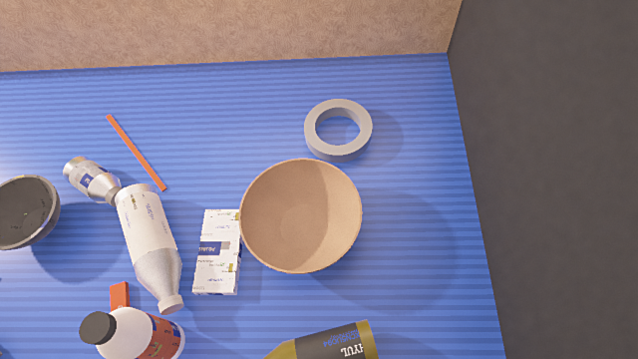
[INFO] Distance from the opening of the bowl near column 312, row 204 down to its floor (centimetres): 5.6
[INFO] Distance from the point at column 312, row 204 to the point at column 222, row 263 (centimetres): 15.6
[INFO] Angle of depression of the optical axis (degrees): 62
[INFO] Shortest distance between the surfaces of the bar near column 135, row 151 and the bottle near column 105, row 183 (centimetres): 4.2
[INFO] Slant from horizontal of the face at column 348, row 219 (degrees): 46
